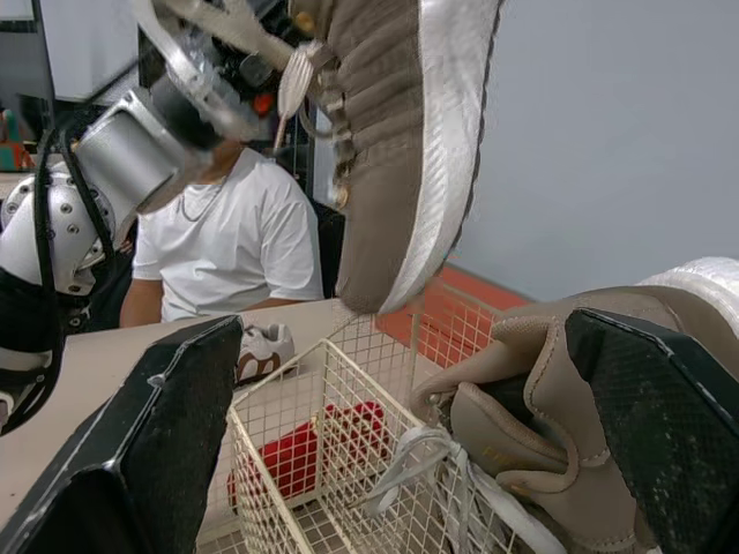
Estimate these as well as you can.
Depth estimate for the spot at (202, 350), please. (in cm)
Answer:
The spot at (202, 350) sits about 8.0 cm away.
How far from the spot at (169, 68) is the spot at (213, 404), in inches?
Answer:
roughly 7.9 in
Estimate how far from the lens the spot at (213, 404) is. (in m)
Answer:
0.084 m from the camera.
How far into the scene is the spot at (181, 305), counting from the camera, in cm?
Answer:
The camera is 95.5 cm from the spot at (181, 305).
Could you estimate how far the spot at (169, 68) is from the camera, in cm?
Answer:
About 22.2 cm.
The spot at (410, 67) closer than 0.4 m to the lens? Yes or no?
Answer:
Yes
